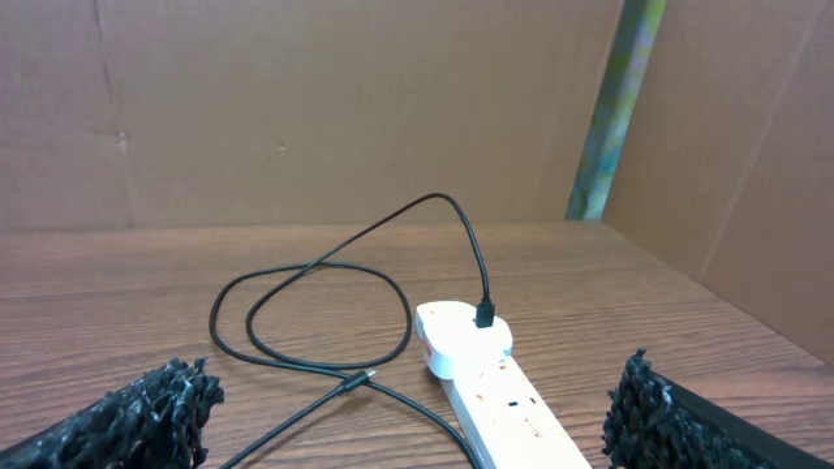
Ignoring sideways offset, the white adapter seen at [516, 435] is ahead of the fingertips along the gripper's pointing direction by 13 cm.
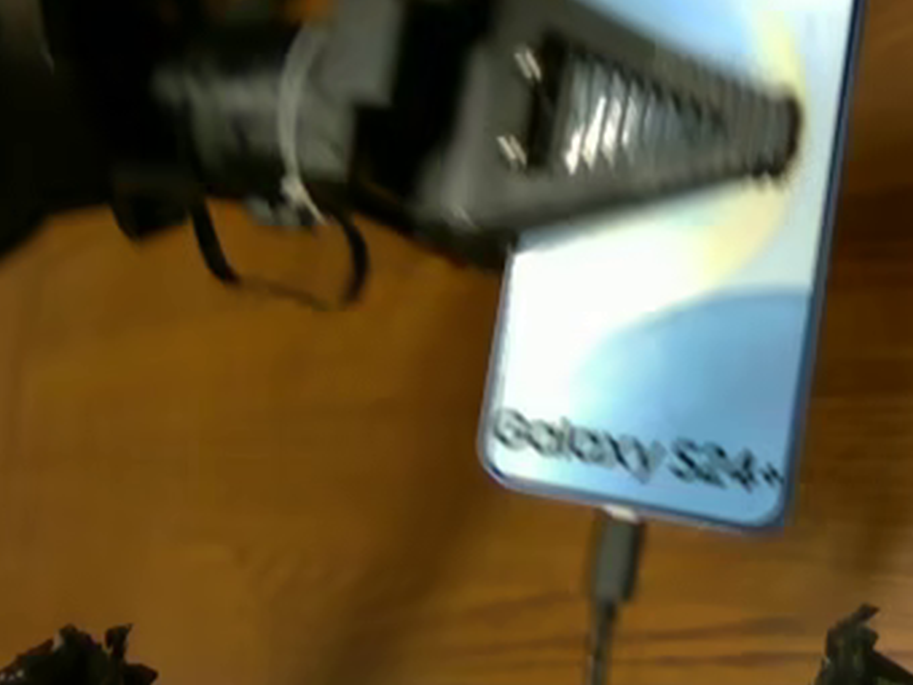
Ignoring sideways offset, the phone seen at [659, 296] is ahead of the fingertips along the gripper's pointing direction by 12 cm.
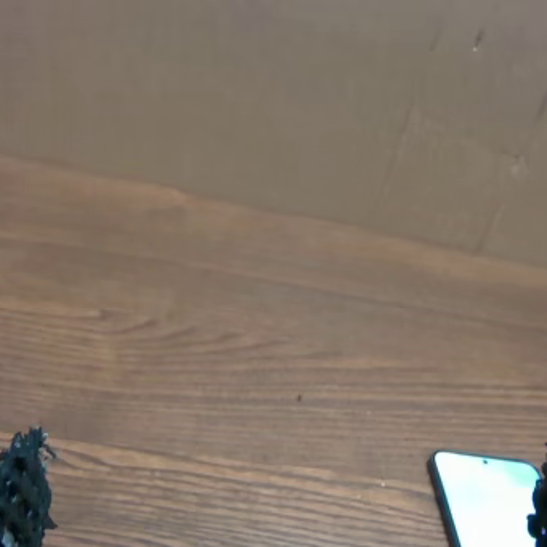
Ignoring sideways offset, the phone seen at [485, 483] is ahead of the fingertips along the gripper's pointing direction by 17 cm.
